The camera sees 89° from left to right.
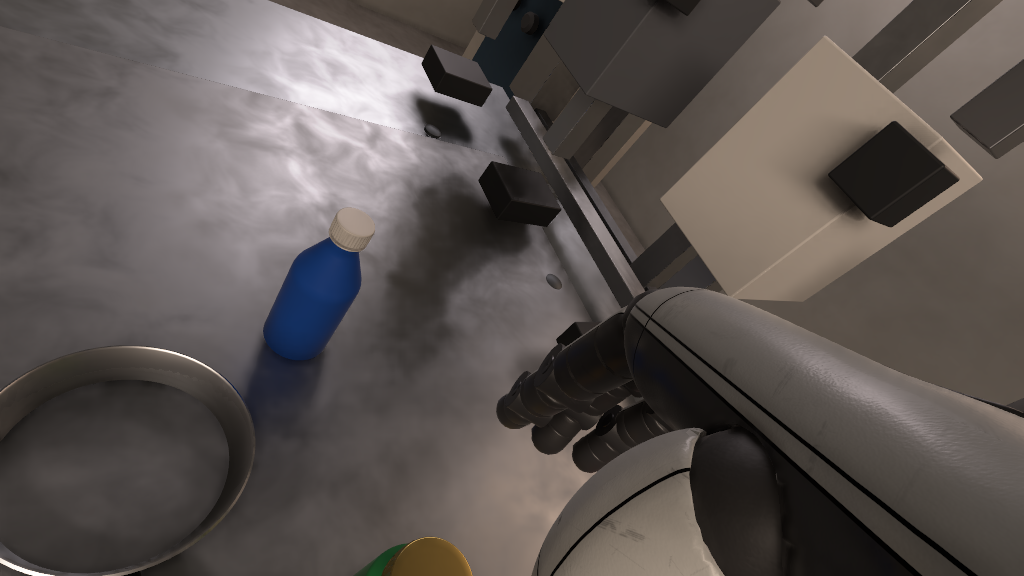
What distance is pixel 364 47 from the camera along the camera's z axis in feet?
2.97

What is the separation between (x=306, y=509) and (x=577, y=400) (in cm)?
27.5

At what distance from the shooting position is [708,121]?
2.82 meters

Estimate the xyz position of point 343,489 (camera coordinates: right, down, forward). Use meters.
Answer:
(-0.133, 0.159, 0.415)

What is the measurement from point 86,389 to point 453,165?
1.823ft

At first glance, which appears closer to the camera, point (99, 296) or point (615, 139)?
point (99, 296)

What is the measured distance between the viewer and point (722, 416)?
0.11 meters

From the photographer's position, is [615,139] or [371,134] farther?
[615,139]

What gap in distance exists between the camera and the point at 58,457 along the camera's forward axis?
330mm

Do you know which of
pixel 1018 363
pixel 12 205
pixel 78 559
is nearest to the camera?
pixel 78 559

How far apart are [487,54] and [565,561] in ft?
5.50

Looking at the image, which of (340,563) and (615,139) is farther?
(615,139)

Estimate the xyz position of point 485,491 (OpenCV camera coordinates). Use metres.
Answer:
(-0.024, 0.188, 0.485)

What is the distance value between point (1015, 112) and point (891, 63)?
0.19 m

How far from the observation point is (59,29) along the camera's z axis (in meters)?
0.56

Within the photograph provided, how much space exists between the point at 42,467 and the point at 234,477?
107mm

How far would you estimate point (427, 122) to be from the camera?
0.86 meters

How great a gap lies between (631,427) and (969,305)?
2.42 metres

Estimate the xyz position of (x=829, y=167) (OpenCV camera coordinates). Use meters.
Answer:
(0.239, -0.091, 0.394)

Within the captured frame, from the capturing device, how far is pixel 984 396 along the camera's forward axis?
1.95 metres

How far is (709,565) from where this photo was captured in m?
0.09

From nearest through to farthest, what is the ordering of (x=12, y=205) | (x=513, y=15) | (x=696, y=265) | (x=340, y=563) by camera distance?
(x=340, y=563)
(x=12, y=205)
(x=696, y=265)
(x=513, y=15)

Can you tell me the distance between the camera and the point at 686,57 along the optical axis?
594mm
